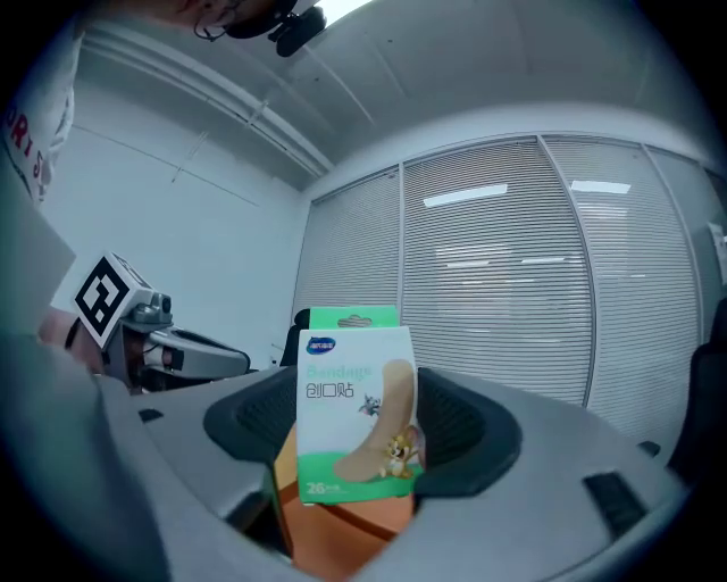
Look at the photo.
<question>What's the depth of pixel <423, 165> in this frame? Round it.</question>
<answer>115 centimeters.</answer>
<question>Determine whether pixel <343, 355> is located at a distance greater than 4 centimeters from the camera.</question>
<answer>Yes.</answer>
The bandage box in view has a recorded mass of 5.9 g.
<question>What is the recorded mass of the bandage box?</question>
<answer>5.9 g</answer>
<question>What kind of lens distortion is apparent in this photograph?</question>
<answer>Fisheye distortion with dark corners</answer>
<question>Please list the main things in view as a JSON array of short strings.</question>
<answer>["box of bandages", "grey and black gripper", "orange object beneath the box", "black-and-white square marker", "glass partition with blinds", "white wall", "ceiling light"]</answer>
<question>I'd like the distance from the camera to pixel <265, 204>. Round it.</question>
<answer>165 centimeters.</answer>
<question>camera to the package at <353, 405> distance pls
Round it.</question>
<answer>8 centimeters.</answer>
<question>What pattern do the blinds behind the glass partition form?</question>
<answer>Thin horizontal stripes</answer>
